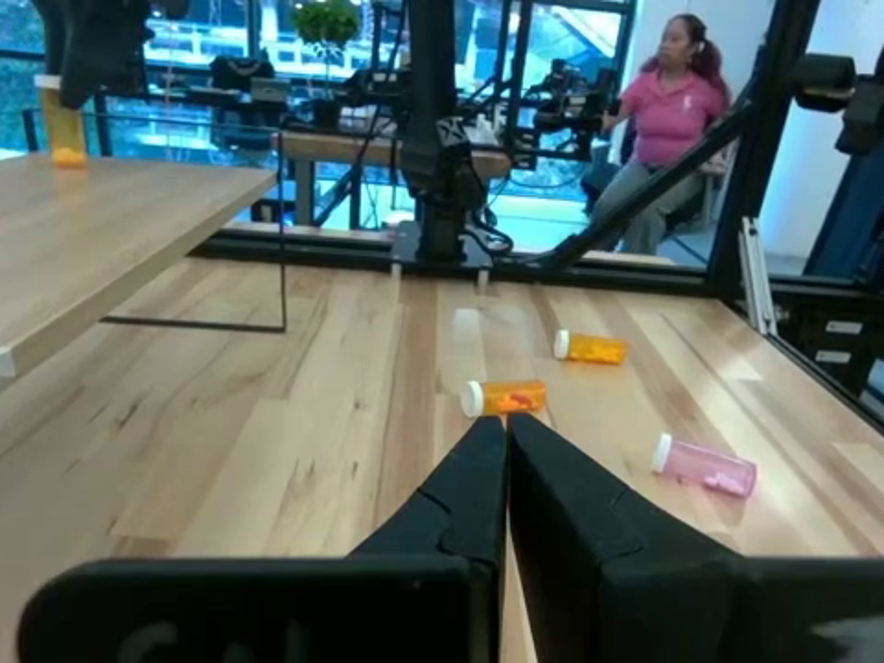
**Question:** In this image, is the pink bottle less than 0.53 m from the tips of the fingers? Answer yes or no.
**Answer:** yes

